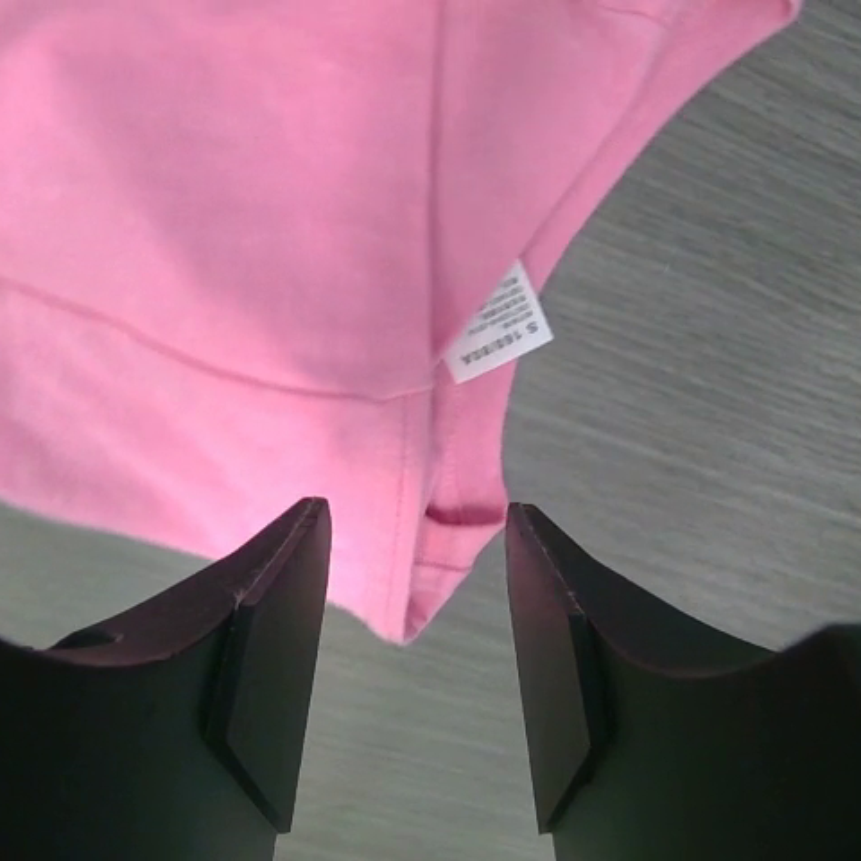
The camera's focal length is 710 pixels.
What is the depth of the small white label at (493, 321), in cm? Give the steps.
Physical size ≈ 2.7 cm
Edge pixels: (452, 342), (537, 300)
Size in the image = √((537 − 452)² + (342 − 300)²) = 95 px
Depth = focal length × physical size ÷ size in the image = 710 × 2.7 ÷ 95 = 20.2 cm
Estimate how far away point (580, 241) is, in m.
0.192
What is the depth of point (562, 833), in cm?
9.1
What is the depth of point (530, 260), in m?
0.193
